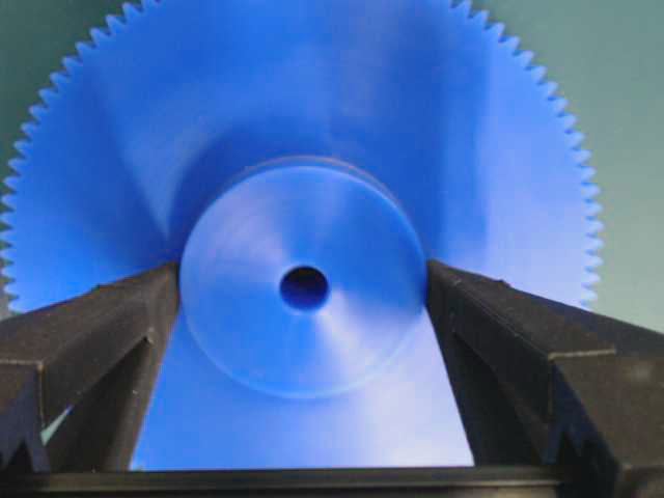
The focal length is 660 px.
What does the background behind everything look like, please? A plain, dull greenish-grey surface
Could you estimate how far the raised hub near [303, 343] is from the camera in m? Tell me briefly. The camera sees the raised hub near [303, 343] at a depth of 0.163 m.
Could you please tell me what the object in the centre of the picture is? It is a blue toothed gear with a raised round hub.
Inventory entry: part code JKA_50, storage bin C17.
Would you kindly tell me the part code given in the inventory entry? JKA_50
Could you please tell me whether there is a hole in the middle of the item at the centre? Yes, there is a round hole in its middle.
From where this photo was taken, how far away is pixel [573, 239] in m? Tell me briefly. The camera sees pixel [573, 239] at a depth of 0.169 m.
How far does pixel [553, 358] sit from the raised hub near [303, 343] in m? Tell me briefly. Measured point to point, the raised hub near [303, 343] and pixel [553, 358] are 0.077 m apart.
